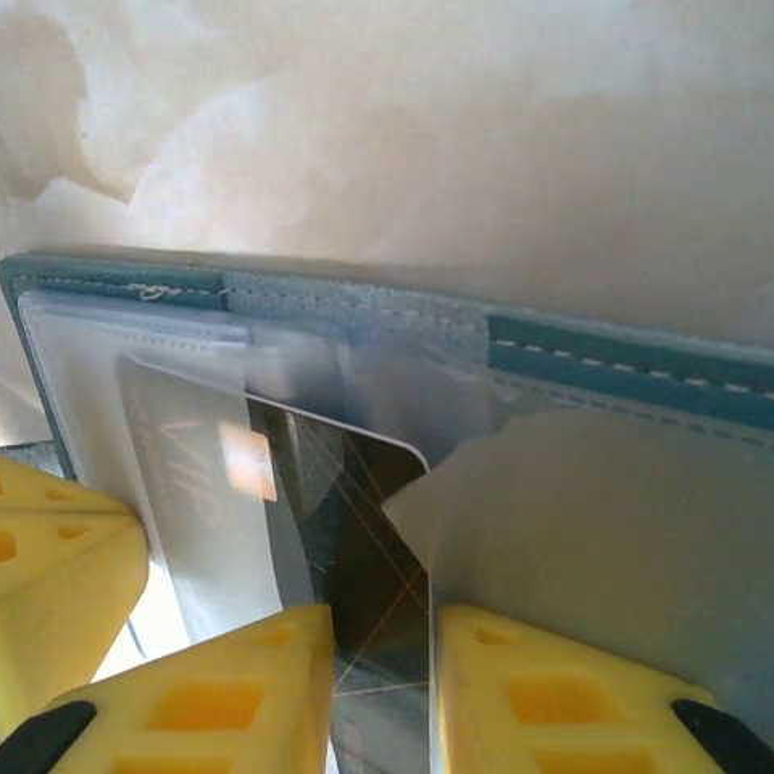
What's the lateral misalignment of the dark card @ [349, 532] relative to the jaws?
0.2 inches to the left
